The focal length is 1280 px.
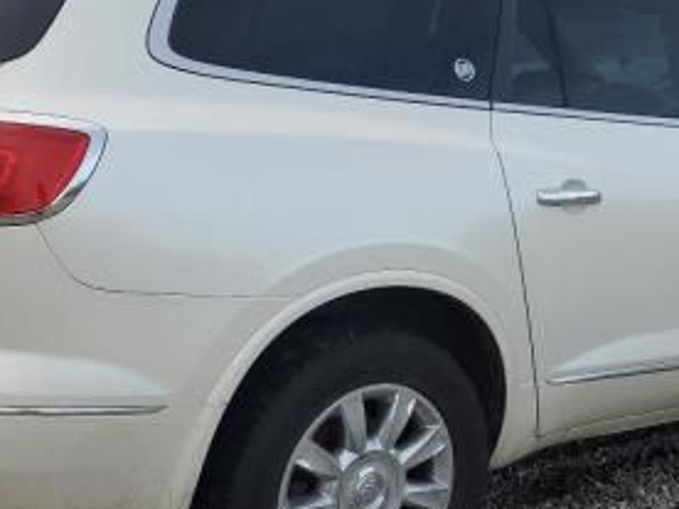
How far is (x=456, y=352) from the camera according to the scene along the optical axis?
126 inches

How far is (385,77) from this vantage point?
9.99 feet

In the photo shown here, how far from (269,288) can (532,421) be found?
3.12ft

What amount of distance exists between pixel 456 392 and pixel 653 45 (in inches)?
47.9

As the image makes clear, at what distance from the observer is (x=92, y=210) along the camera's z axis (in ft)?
8.39

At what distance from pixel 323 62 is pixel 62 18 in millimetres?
601

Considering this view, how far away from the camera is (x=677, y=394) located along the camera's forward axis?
364 cm

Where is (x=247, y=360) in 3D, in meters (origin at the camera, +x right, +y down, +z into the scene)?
(-0.19, 0.22, 2.72)

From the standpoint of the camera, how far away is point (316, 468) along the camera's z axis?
291 centimetres

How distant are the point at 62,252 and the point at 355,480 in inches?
35.0

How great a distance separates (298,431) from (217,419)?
0.20 metres

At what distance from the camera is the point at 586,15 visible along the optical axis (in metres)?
3.46

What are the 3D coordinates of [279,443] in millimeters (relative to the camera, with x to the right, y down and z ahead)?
(-130, 413, 2809)

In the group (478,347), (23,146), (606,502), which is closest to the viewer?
(23,146)

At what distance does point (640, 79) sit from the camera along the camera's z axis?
11.6 ft

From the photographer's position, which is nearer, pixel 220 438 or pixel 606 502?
pixel 220 438

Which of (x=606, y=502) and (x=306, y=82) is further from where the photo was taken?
(x=606, y=502)

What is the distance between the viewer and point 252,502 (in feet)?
9.20

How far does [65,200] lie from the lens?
2.55 metres

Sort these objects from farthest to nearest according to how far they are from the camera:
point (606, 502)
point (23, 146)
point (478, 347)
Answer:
point (606, 502) → point (478, 347) → point (23, 146)

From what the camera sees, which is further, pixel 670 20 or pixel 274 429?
pixel 670 20

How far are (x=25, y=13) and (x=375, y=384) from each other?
1118 mm

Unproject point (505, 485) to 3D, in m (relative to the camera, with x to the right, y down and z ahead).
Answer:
(0.54, 0.75, 4.12)
